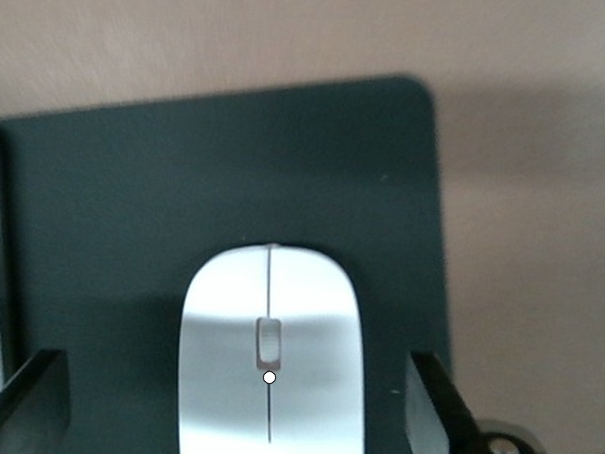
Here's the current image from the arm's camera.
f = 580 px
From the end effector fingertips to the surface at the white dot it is 2.0 cm.
